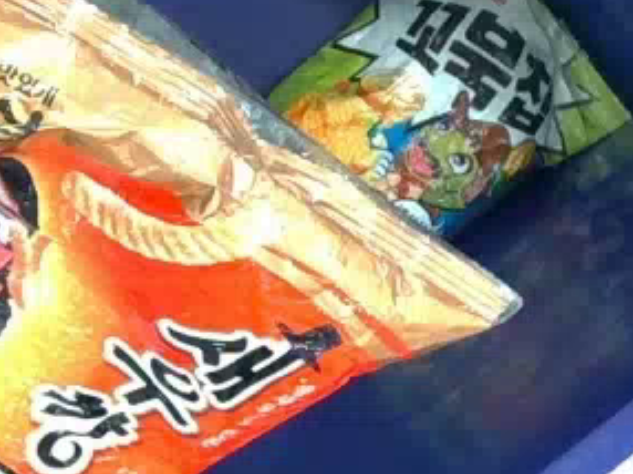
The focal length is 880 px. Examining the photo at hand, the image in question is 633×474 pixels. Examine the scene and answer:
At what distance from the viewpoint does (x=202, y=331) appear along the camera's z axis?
0.586 ft

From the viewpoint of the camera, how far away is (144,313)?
0.576ft

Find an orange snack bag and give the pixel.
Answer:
(149, 359)

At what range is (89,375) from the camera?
0.588 ft

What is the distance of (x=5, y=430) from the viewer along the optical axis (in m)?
0.19

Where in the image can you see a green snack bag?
(461, 80)

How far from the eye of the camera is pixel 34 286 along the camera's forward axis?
0.18 meters

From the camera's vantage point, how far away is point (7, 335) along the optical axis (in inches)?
7.08

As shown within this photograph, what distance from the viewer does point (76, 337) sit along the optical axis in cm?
17.7
